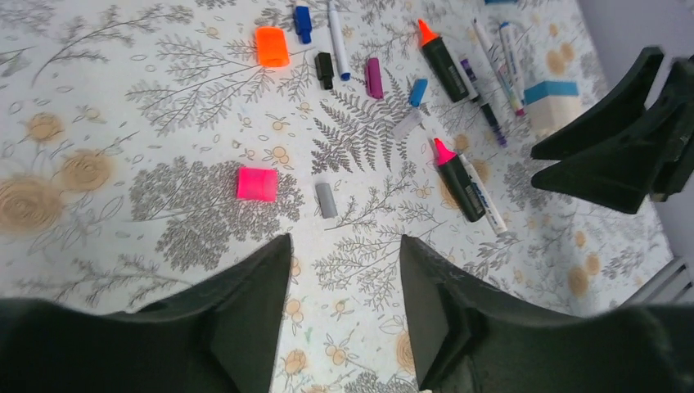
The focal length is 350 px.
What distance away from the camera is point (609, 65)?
55.5 cm

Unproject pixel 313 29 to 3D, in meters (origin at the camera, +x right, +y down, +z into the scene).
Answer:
(-0.034, -0.167, 0.343)

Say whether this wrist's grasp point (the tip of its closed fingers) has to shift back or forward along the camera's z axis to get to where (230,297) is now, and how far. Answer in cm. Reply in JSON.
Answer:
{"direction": "back", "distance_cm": 6.7}

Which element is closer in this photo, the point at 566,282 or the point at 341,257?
the point at 341,257

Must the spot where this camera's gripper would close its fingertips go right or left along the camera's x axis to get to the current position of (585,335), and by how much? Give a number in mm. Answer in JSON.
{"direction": "right", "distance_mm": 29}

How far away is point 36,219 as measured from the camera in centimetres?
23.2

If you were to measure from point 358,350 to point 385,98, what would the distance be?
0.807 ft

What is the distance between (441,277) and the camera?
0.312 feet

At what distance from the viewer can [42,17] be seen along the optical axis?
0.825ft

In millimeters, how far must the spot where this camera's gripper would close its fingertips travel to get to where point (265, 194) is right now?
153

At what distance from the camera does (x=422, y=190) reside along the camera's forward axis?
367mm

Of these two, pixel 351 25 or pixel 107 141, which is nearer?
pixel 107 141

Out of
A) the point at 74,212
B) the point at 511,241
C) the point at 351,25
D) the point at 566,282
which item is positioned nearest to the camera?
the point at 74,212

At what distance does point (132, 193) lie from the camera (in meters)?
0.258

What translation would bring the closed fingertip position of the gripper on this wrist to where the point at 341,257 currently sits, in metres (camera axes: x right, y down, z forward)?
(-0.004, 0.033, 0.169)

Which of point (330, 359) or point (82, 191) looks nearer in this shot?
point (82, 191)

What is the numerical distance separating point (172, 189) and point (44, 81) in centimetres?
11.2

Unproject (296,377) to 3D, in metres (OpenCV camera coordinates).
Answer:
(-0.043, 0.145, 0.286)

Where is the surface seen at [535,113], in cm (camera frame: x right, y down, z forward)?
(24.0, -11.1, 44.8)

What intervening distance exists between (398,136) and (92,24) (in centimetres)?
27.1

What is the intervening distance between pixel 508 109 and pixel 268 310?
1.405 feet

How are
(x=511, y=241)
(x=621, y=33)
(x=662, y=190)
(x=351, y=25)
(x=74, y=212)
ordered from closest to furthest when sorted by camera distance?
(x=74, y=212), (x=662, y=190), (x=351, y=25), (x=511, y=241), (x=621, y=33)

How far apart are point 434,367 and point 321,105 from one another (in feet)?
0.921

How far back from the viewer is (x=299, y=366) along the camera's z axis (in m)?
0.288

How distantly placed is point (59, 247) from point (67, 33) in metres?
0.156

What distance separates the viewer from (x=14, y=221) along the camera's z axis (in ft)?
0.746

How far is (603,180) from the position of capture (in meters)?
0.287
